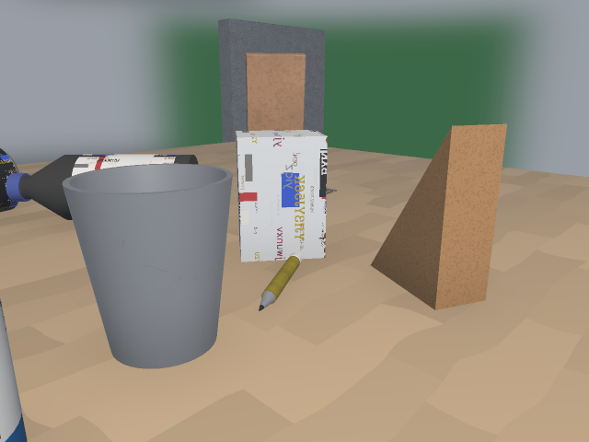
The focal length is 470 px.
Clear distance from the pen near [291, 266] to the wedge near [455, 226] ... 55 mm
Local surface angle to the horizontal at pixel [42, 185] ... 76 deg
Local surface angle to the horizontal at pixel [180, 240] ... 82 deg
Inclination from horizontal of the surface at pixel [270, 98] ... 79 deg
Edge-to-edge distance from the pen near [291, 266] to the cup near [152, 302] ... 28 mm
